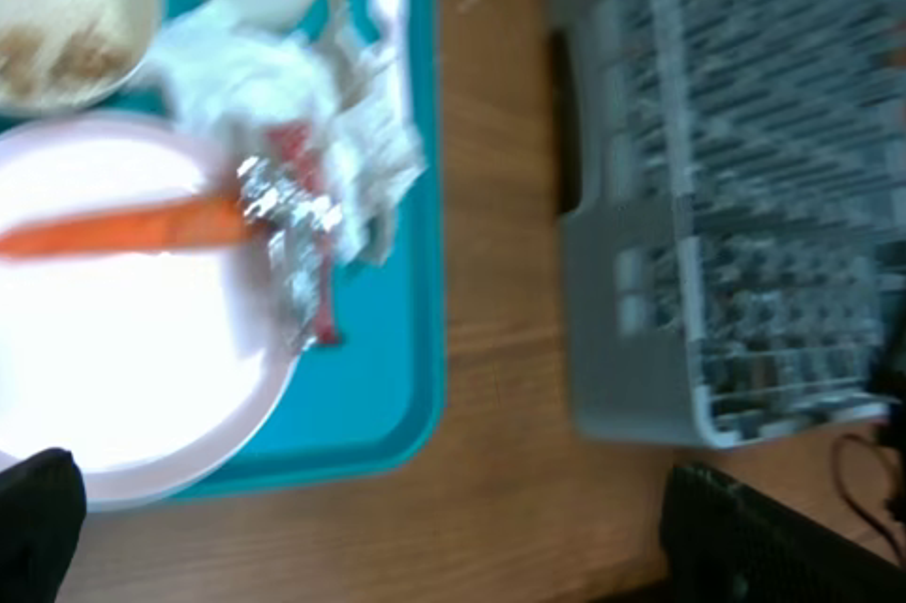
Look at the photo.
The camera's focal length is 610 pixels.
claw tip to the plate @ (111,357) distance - 0.245 meters
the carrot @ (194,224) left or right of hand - left
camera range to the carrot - 0.301 meters
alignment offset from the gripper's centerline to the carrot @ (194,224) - 0.088 meters to the left; 0.041 meters down
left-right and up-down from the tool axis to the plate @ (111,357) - 0.130 meters to the left; 0.102 meters down
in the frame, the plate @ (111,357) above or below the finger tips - above
